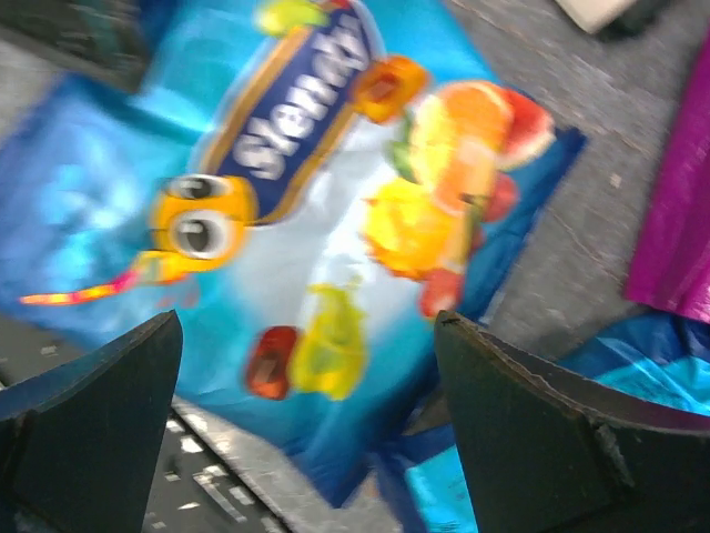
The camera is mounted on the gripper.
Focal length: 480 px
Prompt: Want the purple bag at [707, 265] closer to the image centre? Push it from which side, left or right?
Response: right

Prompt: To slide the purple bag at [707, 265] to the horizontal centre of the photo, which way should it move, right or left?
Response: left

